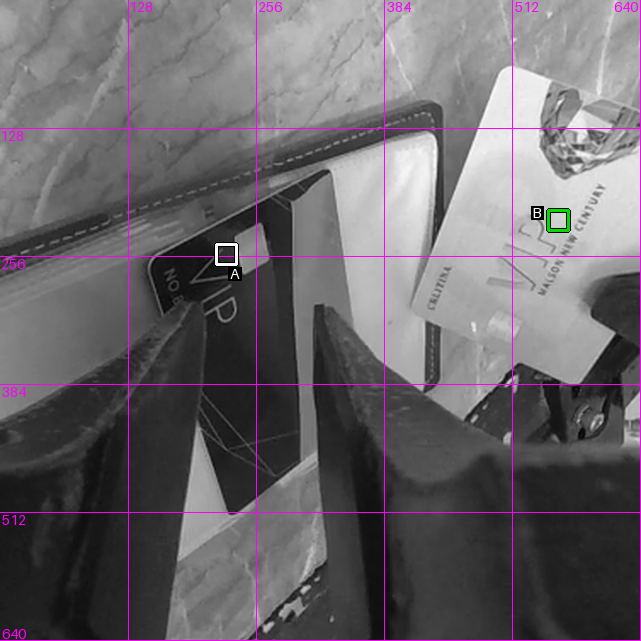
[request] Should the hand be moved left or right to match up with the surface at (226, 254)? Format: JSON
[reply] {"answer": "left"}
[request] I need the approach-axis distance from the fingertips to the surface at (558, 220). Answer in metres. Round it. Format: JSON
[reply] {"answer_m": 0.03}
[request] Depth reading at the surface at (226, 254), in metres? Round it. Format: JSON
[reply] {"answer_m": 0.15}
